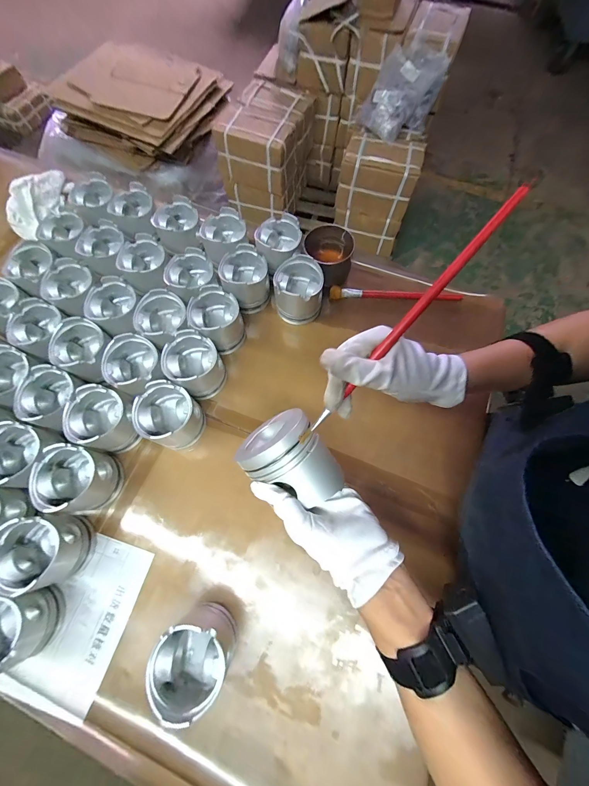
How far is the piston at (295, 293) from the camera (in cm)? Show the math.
Endpoints: (298, 254), (298, 324)
Physical size ≈ 13.7 cm
Apparent size = 324 - 254 = 70 px
Focal length ≈ 300 px
Distance = focal length · physical size / apparent size = 300 · 13.7 / 70 = 58.7 cm
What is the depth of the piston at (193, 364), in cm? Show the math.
Endpoints: (164, 346), (222, 387)
Physical size ≈ 12.4 cm
Apparent size = √((222 - 164)² + (387 - 346)²) = 71 px
Distance = focal length · physical size / apparent size = 300 · 12.4 / 71 = 52.4 cm
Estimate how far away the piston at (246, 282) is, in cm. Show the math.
Endpoints: (244, 244), (244, 312)
Physical size ≈ 13.4 cm
Apparent size = 312 - 244 = 68 px
Distance = focal length · physical size / apparent size = 300 · 13.4 / 68 = 59.1 cm
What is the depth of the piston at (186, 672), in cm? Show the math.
Endpoints: (215, 600), (164, 727)
Physical size ≈ 17.5 cm
Apparent size = √((215 - 164)² + (727 - 600)²) = 137 px
Distance = focal length · physical size / apparent size = 300 · 17.5 / 137 = 38.3 cm
